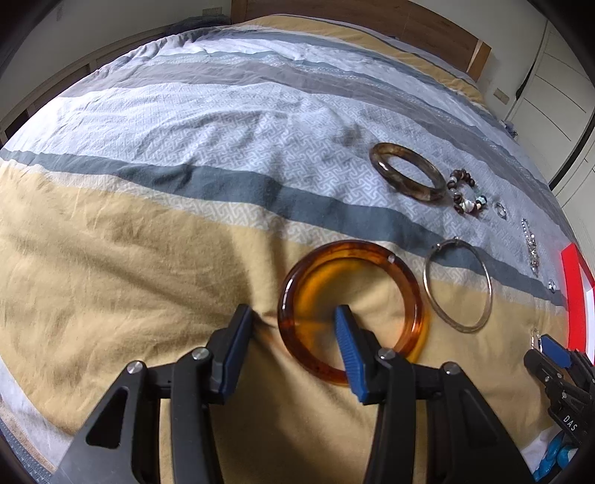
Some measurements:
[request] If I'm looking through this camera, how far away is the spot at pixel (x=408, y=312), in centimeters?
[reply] About 10.7 cm.
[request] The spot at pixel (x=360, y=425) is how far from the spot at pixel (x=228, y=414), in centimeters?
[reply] It's about 5.6 cm.
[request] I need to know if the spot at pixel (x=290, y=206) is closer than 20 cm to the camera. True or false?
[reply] true
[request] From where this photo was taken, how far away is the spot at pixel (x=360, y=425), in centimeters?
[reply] The depth is 7.5 cm.
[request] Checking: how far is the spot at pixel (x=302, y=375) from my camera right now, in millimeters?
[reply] 85 mm, roughly.
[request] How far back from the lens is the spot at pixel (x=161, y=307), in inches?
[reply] Roughly 3.6 in.
